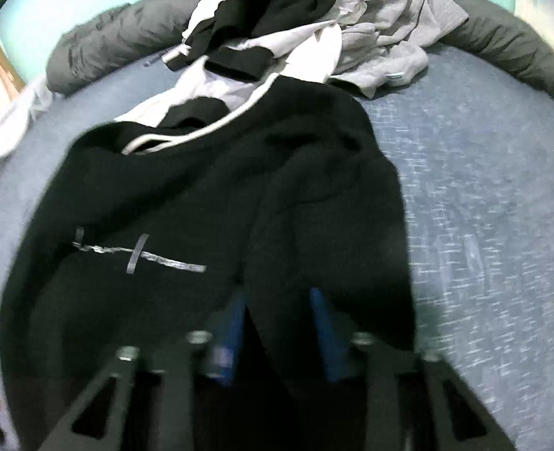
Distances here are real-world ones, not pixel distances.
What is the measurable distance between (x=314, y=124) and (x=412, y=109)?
0.158 meters

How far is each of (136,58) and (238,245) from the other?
68.0cm

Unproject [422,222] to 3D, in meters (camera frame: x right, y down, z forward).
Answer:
(0.109, -0.003, 0.155)

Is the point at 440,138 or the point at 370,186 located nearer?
the point at 370,186

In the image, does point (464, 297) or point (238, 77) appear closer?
point (464, 297)

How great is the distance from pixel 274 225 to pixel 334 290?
0.054m

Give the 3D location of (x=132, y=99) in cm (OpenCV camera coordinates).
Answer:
(-26.0, -22.8, 32.6)

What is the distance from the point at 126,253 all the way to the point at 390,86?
345mm

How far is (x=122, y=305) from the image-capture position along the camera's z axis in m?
0.137

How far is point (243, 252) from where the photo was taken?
0.481 ft

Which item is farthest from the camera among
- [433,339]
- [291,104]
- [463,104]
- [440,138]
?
[463,104]

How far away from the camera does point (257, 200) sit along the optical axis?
0.537ft

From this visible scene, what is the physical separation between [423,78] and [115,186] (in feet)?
1.388

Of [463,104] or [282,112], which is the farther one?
[463,104]

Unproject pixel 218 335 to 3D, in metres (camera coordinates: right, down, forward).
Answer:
(-0.023, 0.042, 0.082)

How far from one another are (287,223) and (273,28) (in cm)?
25.3

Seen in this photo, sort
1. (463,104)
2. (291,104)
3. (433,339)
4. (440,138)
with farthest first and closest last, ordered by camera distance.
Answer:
(463,104) → (440,138) → (291,104) → (433,339)

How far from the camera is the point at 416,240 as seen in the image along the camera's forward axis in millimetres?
149

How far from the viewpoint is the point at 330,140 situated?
6.45 inches

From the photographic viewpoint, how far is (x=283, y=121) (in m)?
0.170

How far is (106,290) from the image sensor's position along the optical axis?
0.463 ft

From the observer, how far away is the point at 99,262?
15.3 cm

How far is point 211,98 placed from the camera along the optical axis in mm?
232
